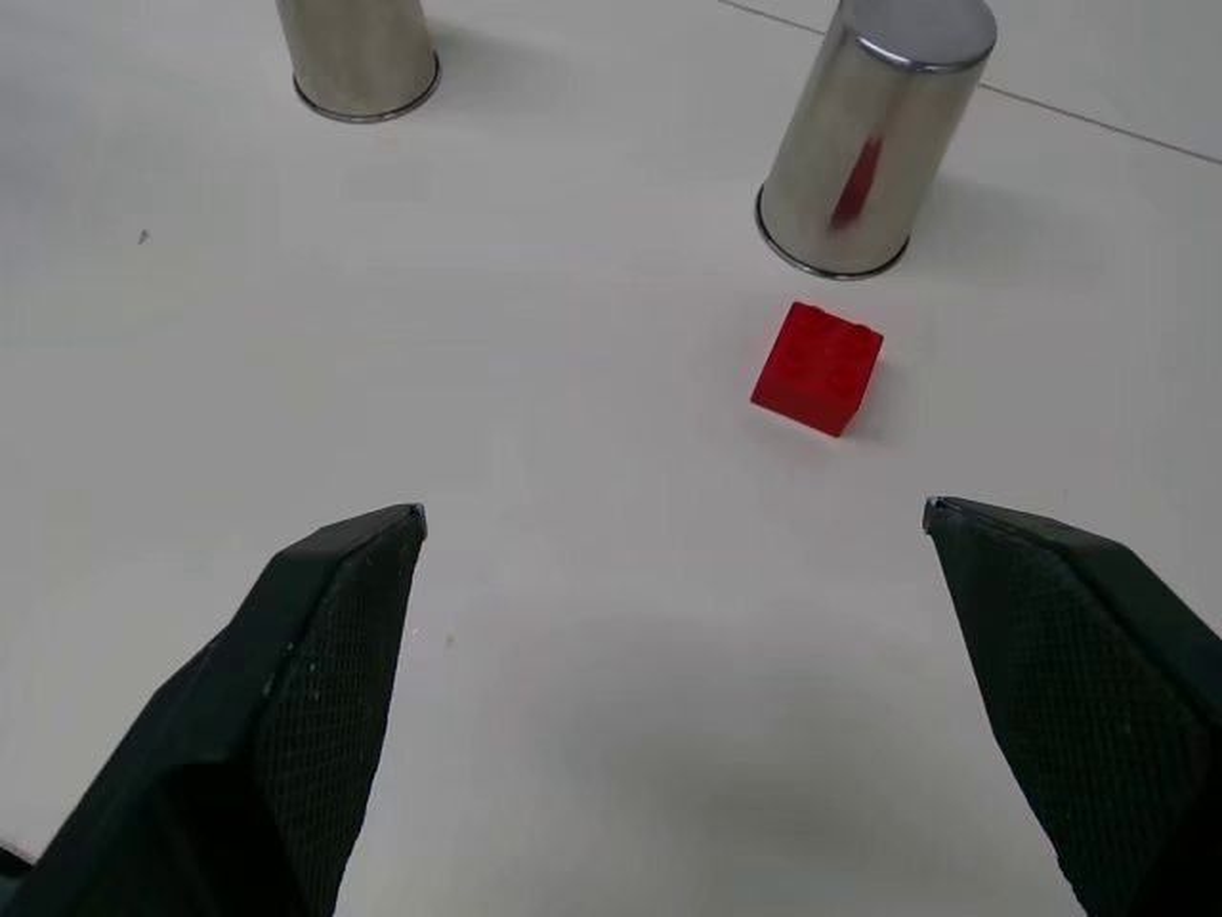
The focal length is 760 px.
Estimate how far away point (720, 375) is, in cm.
25.6
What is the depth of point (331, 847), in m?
0.069
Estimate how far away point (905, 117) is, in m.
0.231
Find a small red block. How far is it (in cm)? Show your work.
Location: (825, 354)
Edges: (798, 419), (840, 319)
Apparent size = √((840 − 798)² + (419 − 319)²) = 108 px
Physical size ≈ 3.5 cm
Depth = focal length × physical size / apparent size = 760 × 3.5 / 108 = 24.6 cm
